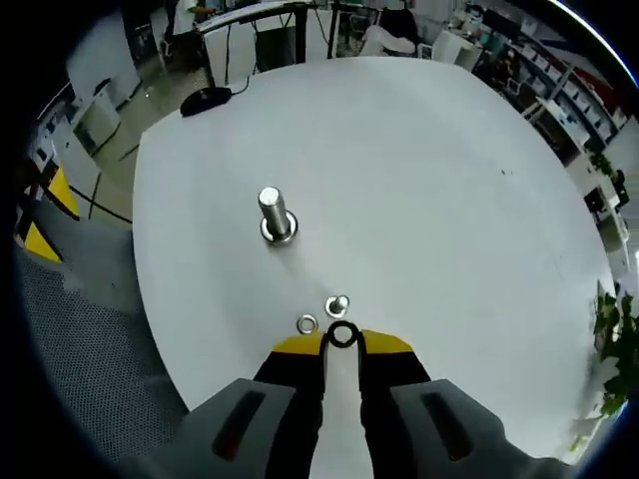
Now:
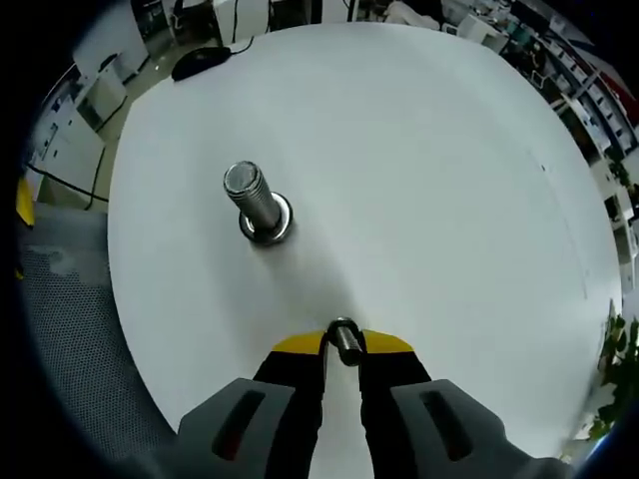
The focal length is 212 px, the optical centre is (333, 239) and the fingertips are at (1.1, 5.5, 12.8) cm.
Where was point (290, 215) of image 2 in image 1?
[295, 224]
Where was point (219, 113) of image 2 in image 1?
[229, 147]
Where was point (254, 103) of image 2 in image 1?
[258, 139]
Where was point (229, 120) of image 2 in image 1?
[239, 153]
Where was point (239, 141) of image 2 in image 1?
[250, 170]
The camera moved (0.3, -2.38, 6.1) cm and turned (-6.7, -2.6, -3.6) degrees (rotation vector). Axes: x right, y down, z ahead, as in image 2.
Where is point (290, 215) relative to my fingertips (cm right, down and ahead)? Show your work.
Same point in image 1: (295, 224)
Lens distortion: small
Without the rotation = (295, 224) rotated by (6.7, 2.6, 3.6) degrees = (306, 197)
Disparity in y = 197 − 215 = -18 px
Pixels from centre = 197 − 239 = -42 px
Depth = (focal length × move down − pixels from centre × move ahead) / disparity = (212 × (-2.38) − (-42) × 6.1) / (-18) = (-504.56 − (-256.2)) / (-18) = -248.36 / (-18) = 13.8 cm
Right of the camera = (x − centre x) × depth / focal length = (290 − 333) × 13.8 / 212 = -2.8 cm
Down from the camera = (y − centre y) × depth / focal length = (215 − 239) × 13.8 / 212 = -1.6 cm
From the fingertips = (right, down, depth) − fingertips = (-2.8, -1.6, 13.8) − (1.1, 5.5, 12.8) = (-3.9, -7.1, 1.0) cm
Is that point where the fingertips would close? no
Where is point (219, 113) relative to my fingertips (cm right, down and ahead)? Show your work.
Same point in image 1: (229, 147)
Lens distortion: too large to triangulate
Estimated depth ≈ 17.8 cm
Right of the camera ≈ -12.7 cm
Down from the camera ≈ -14.0 cm
From the fingertips = (right, down, depth) − fingertips = (-12.7, -14.0, 17.8) − (1.1, 5.5, 12.8) = (-13.8, -19.5, 5.0) cm
Is that point where the fingertips would close? no
